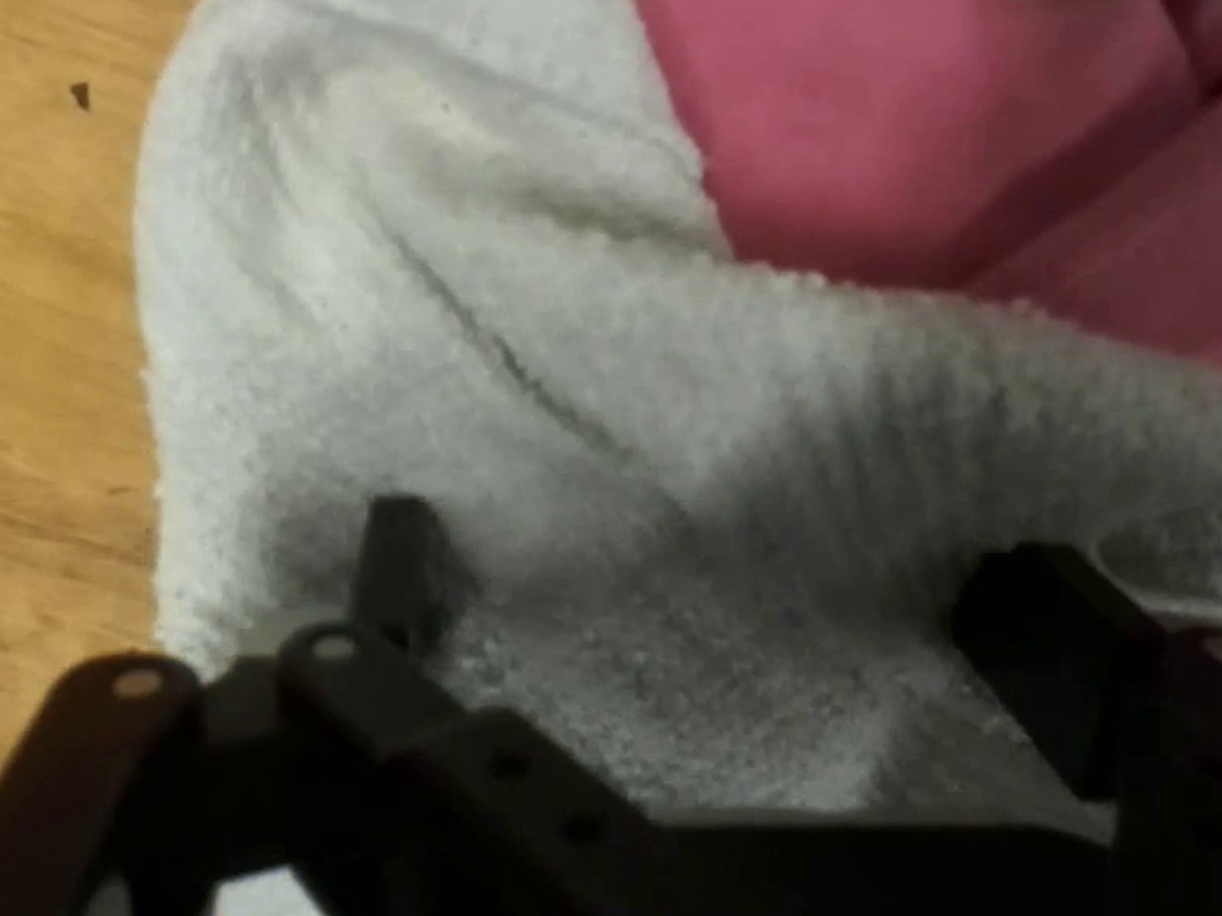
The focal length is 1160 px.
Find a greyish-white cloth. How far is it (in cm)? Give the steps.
Pixel: (414, 181)
Edges: (145, 127), (1021, 735)
Apparent size = sqrt((1021 - 145)**2 + (735 - 127)**2) = 1066 px
True size ~ 14.0 cm
Distance from the camera = focal length * true size / apparent size = 1160 * 14.0 / 1066 = 15.2 cm
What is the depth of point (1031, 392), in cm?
13.4
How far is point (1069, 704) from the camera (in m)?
0.135
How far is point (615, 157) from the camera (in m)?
0.153
